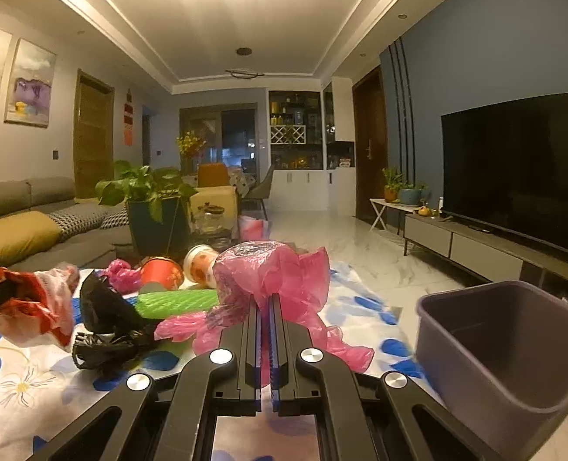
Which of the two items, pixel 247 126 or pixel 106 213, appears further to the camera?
pixel 247 126

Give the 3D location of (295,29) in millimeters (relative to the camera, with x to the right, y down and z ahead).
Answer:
(198, -2611, 2787)

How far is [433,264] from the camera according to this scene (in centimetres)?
205.7

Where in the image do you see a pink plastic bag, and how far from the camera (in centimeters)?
(274,275), 12.8 centimeters

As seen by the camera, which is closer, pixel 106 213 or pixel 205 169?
pixel 106 213

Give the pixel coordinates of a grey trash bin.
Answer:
(514, 344)

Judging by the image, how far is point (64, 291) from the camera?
0.145 meters

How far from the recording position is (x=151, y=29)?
2320 millimetres

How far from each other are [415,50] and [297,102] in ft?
9.603

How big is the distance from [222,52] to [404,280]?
386.9cm

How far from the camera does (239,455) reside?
0.138 metres

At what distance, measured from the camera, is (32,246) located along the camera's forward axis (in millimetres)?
1107

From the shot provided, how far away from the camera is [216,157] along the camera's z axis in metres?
4.955

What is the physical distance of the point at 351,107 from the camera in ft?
14.069

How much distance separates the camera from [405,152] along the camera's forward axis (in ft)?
9.406

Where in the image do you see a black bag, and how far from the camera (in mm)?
(108,324), 253 mm

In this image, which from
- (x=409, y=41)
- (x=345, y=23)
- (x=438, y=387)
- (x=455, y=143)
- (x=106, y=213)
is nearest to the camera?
(x=438, y=387)

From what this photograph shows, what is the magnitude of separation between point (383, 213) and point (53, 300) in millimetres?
3575

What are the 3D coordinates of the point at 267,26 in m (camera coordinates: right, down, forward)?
(-0.155, -2.591, 2.694)

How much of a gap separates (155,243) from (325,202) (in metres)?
4.663
